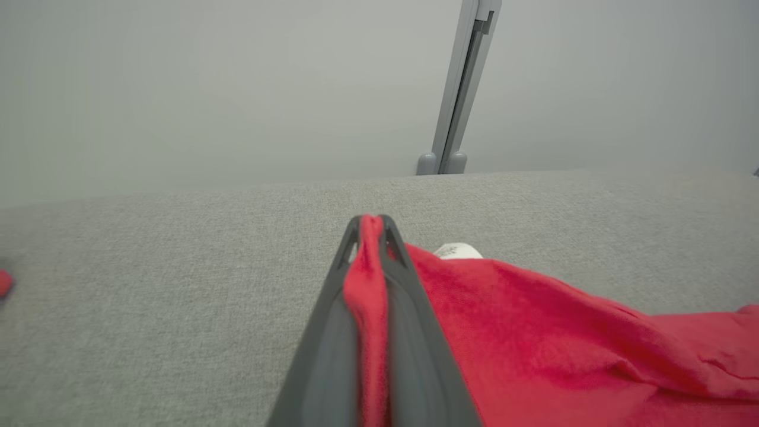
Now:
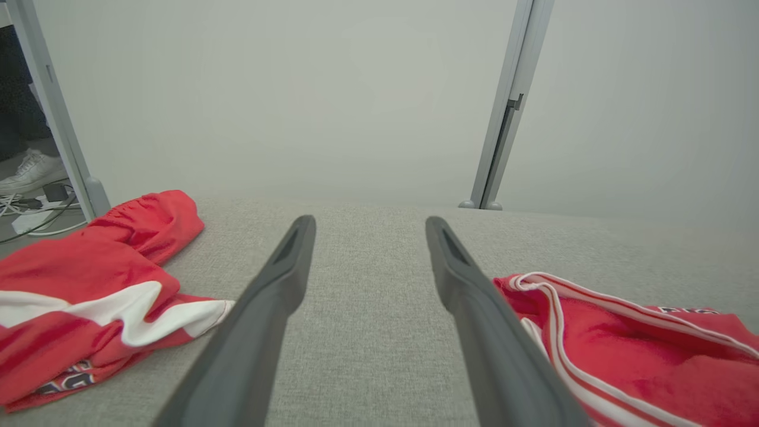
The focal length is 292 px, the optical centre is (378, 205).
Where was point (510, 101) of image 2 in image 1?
[477, 21]
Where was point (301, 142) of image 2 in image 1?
[200, 94]
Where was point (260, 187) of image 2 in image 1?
[157, 161]
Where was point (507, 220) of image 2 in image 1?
[496, 196]
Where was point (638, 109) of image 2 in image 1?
[622, 28]
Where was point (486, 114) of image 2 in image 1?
[448, 40]
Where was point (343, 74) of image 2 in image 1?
out of view
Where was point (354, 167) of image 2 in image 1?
[283, 123]
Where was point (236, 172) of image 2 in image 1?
[117, 146]
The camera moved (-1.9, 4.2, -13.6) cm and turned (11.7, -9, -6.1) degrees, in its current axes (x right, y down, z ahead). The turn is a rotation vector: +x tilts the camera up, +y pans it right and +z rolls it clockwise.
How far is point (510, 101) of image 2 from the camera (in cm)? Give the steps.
Same point in image 1: (477, 21)
Lens distortion: small
Without the rotation = (477, 21) rotated by (-11.7, 9, 6.1) degrees = (535, 99)
Shift in x = 535 - 510 = 25 px
Pixels from centre = 535 - 378 = 157 px
Depth = (focal length * move right - pixels from centre * move ahead) / shift = (292 * (-1.9) - 157 * (-13.6)) / 25 = (-554.8 - (-2135.2)) / 25 = 1580.4 / 25 = 63.2 cm
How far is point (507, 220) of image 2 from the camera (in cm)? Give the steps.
Same point in image 1: (496, 196)
Lens distortion: small
Without the rotation = (496, 196) rotated by (-11.7, 9, 6.1) degrees = (554, 275)
Shift in y = 275 - 220 = 55 px
Pixels from centre = 275 - 205 = 70 px
Depth = (focal length * move down - pixels from centre * move ahead) / shift = (292 * 4.2 - 70 * (-13.6)) / 55 = (1226.4 - (-952)) / 55 = 2178.4 / 55 = 39.6 cm
